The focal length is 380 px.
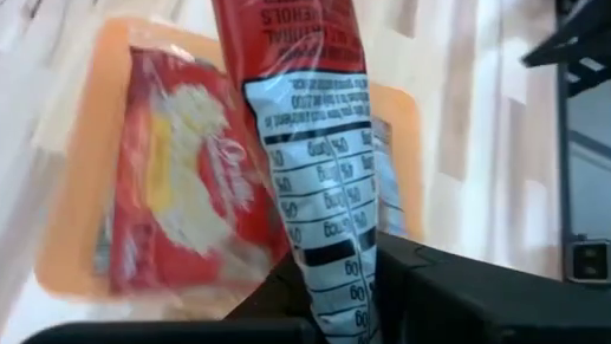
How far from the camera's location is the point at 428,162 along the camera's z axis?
0.43m

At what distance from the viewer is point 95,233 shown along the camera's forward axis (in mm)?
281

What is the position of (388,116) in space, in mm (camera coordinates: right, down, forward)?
(91, -61, 425)

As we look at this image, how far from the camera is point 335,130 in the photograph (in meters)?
0.07

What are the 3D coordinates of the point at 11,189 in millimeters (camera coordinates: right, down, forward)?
(-213, 13, 270)

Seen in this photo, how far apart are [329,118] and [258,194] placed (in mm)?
227

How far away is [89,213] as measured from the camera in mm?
284

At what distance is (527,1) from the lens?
0.60 metres

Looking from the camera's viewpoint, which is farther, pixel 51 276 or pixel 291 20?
pixel 51 276

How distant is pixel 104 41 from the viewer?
33.1 cm

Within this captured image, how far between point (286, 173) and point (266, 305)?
2.2 cm

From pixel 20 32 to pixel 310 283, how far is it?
360mm

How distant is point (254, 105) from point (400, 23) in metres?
0.46

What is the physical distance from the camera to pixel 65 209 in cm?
27.9

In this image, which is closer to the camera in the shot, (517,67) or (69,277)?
(69,277)

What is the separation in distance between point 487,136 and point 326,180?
47.0cm

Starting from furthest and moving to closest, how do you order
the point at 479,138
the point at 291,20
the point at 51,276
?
the point at 479,138 > the point at 51,276 > the point at 291,20

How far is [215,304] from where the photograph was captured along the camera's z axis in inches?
11.72

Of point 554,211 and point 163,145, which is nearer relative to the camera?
point 163,145

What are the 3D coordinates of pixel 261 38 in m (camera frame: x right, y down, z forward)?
(-0.007, -0.022, 0.063)

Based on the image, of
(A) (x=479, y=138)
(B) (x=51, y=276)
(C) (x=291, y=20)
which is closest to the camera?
(C) (x=291, y=20)

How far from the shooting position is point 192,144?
27.8 cm

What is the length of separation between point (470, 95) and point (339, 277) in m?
0.48
